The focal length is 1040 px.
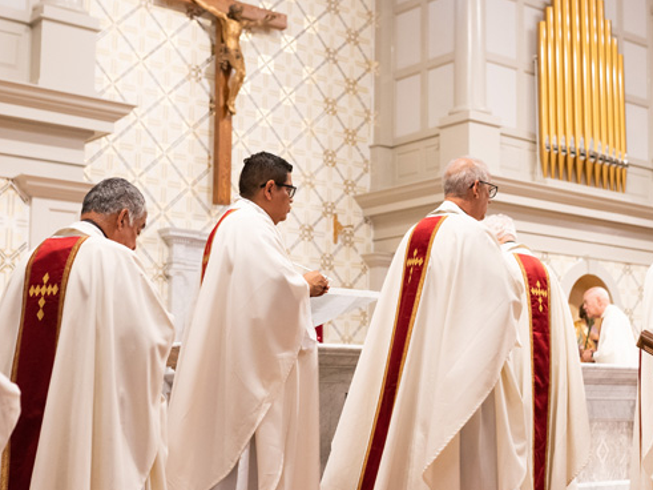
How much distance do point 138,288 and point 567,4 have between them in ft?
27.5

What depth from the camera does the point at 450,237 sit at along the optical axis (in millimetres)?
4398

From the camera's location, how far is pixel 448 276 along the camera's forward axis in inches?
172

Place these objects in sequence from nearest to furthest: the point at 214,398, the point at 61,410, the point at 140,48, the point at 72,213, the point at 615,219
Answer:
the point at 61,410 → the point at 214,398 → the point at 72,213 → the point at 140,48 → the point at 615,219

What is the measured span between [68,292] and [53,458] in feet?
1.81

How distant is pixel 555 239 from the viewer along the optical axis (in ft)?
34.3

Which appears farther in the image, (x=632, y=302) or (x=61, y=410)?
(x=632, y=302)

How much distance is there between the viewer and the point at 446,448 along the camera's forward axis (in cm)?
409

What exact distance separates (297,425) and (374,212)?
629 centimetres

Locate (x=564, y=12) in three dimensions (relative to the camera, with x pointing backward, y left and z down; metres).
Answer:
(-10.82, -2.49, -2.43)

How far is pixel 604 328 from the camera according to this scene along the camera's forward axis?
8.97m

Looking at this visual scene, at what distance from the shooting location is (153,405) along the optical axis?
3527 millimetres

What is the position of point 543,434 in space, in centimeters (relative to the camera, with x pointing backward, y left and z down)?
(-498, -105, 92)

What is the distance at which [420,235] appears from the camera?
450 centimetres

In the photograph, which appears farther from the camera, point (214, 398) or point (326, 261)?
point (326, 261)

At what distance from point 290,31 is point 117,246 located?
6791 millimetres

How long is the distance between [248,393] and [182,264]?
4975 millimetres

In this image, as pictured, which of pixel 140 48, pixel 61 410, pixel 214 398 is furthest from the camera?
pixel 140 48

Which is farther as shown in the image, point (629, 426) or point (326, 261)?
point (326, 261)

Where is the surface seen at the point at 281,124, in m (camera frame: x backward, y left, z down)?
(-9.90, 0.43, -1.15)

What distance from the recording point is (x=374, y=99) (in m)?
10.7

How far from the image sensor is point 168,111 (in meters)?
9.24

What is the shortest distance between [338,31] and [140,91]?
7.67ft
